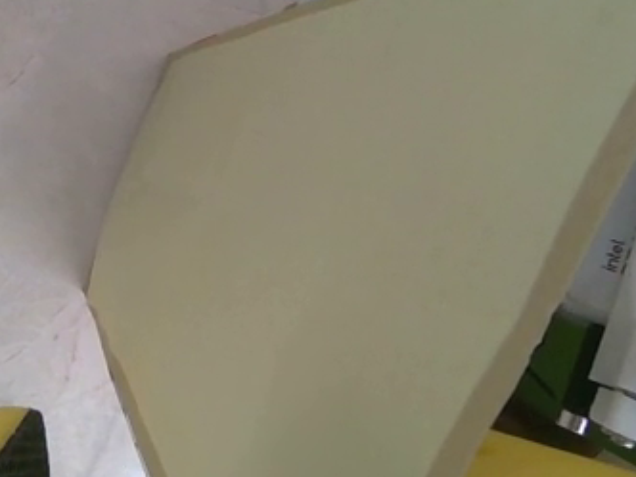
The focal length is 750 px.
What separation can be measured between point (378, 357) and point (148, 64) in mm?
262

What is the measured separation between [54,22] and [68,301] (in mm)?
119

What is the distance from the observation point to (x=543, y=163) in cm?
7.1

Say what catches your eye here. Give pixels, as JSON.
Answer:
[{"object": "bag", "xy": [401, 236]}]

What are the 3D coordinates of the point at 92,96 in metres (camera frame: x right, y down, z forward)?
(-0.095, -0.060, 0.306)

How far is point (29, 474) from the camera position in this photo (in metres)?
0.084

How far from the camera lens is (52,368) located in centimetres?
31.3

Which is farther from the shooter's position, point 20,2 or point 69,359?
point 69,359

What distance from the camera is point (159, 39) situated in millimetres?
316

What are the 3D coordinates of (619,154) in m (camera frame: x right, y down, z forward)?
(0.024, -0.007, 0.066)

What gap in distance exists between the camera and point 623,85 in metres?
0.066

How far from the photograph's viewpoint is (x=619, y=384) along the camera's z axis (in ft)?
0.445

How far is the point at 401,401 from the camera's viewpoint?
0.250 ft

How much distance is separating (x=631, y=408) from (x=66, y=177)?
237 mm

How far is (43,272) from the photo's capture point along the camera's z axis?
0.307 meters

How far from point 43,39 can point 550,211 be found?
275mm

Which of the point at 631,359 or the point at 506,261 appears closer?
the point at 506,261

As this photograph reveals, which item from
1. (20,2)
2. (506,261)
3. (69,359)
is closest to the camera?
(506,261)
